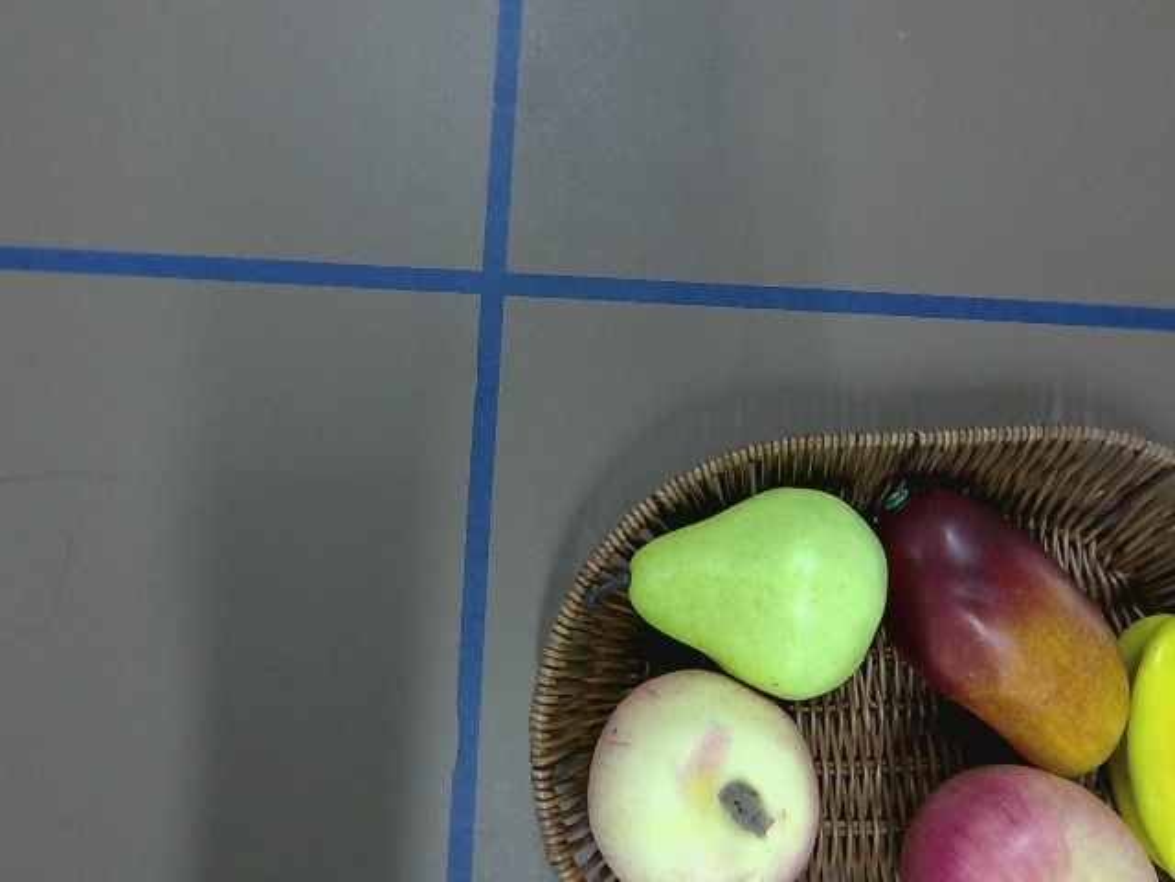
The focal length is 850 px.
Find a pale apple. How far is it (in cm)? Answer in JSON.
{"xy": [704, 772], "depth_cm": 28.1}
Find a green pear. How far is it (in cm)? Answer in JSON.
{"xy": [768, 587], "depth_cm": 29.3}
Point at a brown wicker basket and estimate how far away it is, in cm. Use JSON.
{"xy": [1091, 491], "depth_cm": 33.2}
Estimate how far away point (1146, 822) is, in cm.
29.1
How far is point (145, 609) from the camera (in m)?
0.352
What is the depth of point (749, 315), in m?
0.368
